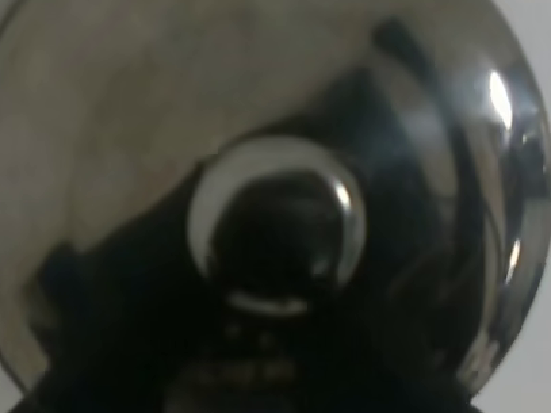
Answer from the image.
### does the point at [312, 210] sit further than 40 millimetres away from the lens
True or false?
True

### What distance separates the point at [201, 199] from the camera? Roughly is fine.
Around 94 millimetres

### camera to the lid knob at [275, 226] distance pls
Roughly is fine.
Around 93 millimetres

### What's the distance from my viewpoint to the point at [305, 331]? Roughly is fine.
Around 97 millimetres

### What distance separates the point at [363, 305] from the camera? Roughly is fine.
Around 98 millimetres

